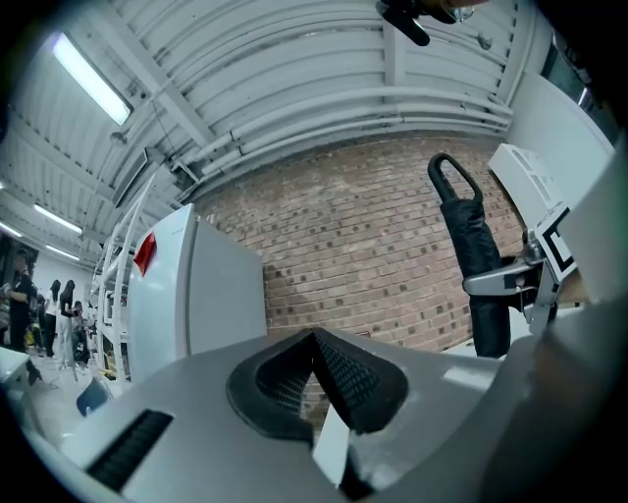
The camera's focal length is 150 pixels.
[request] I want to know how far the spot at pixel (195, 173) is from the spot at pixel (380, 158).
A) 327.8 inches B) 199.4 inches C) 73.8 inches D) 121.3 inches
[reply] C
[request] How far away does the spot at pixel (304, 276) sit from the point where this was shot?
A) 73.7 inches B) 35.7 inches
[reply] B
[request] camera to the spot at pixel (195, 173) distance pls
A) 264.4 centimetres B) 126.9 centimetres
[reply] B
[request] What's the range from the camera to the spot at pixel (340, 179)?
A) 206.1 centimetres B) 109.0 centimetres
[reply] B
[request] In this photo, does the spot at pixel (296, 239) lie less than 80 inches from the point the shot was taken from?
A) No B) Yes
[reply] B
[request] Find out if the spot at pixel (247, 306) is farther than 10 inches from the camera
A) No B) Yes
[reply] B
